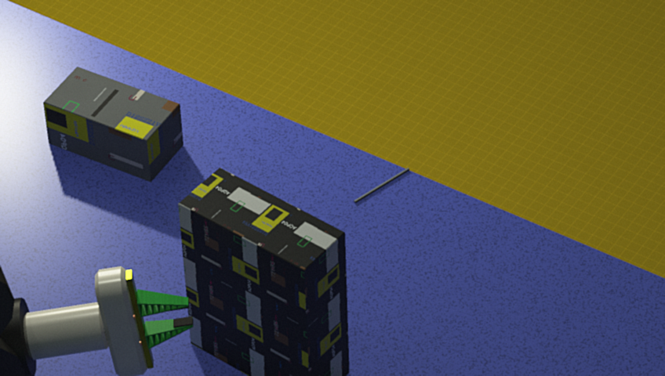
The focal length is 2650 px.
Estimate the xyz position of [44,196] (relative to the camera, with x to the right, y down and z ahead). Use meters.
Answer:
(-0.323, 0.009, 2.967)

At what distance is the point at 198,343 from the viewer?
9.143ft

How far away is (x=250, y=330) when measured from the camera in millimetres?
2706

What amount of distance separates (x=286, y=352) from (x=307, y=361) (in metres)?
0.027

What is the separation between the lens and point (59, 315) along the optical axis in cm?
262.5

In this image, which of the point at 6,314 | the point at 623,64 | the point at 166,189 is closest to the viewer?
the point at 6,314

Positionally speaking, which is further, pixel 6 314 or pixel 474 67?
pixel 474 67

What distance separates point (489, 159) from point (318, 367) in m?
1.551

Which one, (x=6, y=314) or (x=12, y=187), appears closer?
(x=6, y=314)

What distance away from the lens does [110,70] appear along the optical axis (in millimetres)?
3122

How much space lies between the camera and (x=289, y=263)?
2.590m

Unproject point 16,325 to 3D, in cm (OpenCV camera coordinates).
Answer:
(-31.1, 13.6, 260.6)

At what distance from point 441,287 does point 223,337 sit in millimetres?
256

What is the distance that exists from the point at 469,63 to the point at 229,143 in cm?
140.7

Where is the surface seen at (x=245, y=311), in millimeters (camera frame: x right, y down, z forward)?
(-89, 126, 2692)

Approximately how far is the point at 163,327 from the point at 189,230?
103 millimetres

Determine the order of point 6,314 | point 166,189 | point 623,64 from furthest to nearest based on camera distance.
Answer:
point 623,64 > point 166,189 > point 6,314

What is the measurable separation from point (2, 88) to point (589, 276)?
740 mm

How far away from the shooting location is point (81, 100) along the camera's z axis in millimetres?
2986

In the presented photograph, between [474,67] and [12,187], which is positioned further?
[474,67]

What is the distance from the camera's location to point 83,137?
2.989 meters

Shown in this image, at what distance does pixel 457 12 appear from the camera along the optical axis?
14.680 ft

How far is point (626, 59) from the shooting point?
4.374 meters
